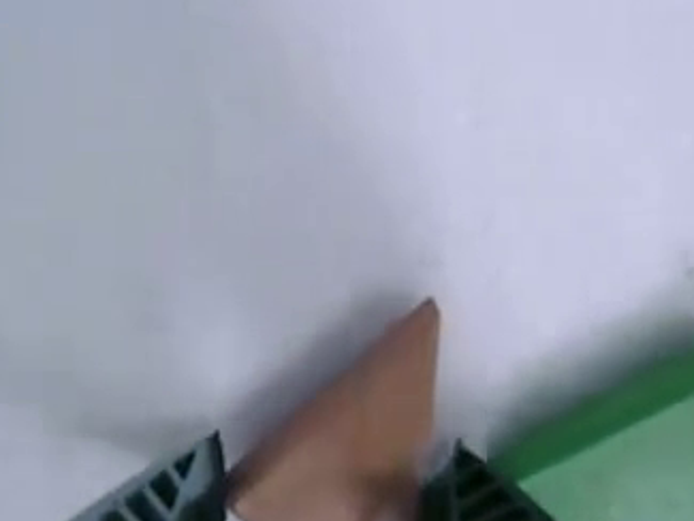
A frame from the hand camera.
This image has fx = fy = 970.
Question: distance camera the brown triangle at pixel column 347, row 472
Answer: 11.9 cm

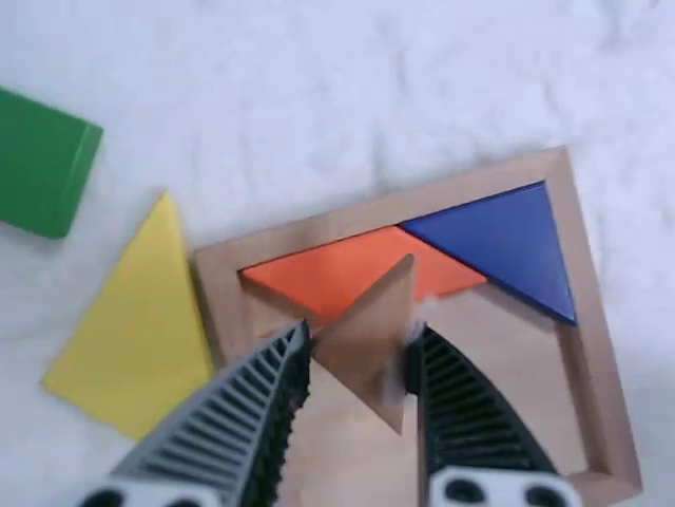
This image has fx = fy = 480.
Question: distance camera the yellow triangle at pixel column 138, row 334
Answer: 13.9 cm

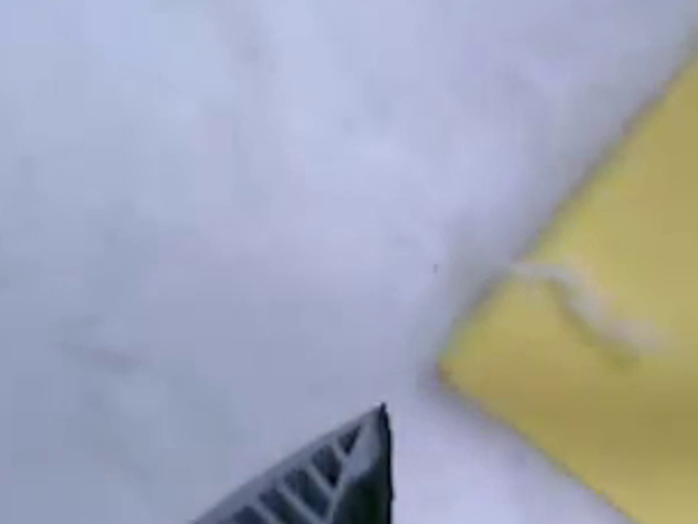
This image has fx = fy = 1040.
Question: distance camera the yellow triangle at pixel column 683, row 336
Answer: 12.3 cm

